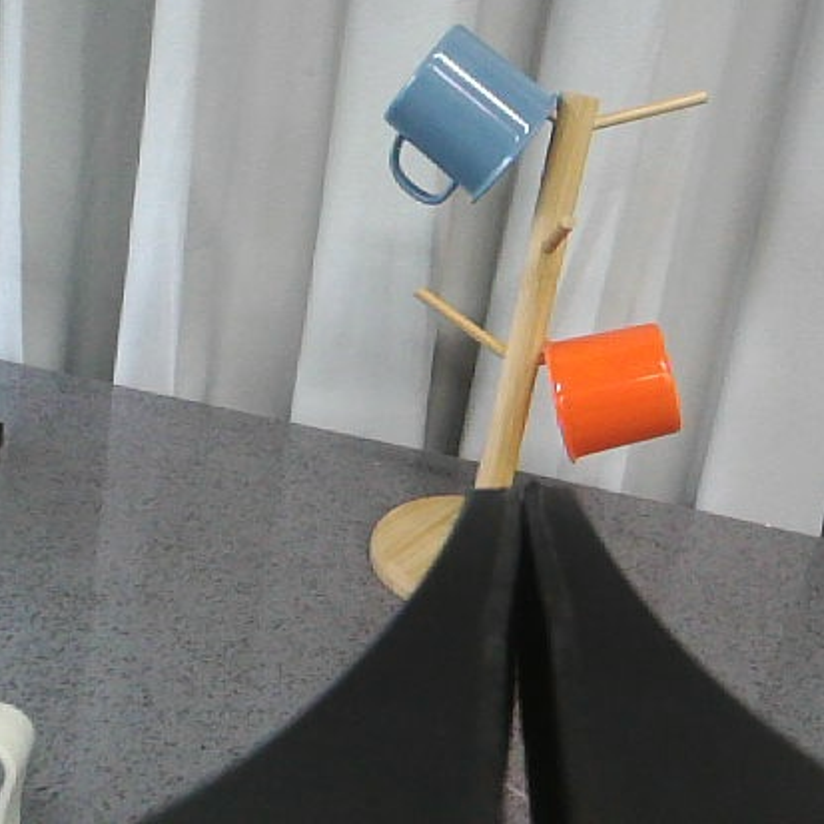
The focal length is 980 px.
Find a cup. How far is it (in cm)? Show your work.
Position in the image: (469, 110)
Opposite edges: (404, 85), (509, 164)
Size in pixels = √((509 - 404)² + (164 - 85)²) = 131 px
Physical size ≈ 6.7 cm
Distance = focal length · physical size / size in pixels = 980 · 6.7 / 131 = 50.1 cm
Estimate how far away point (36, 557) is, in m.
0.526
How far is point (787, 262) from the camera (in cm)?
67.6
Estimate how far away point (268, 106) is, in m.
0.705
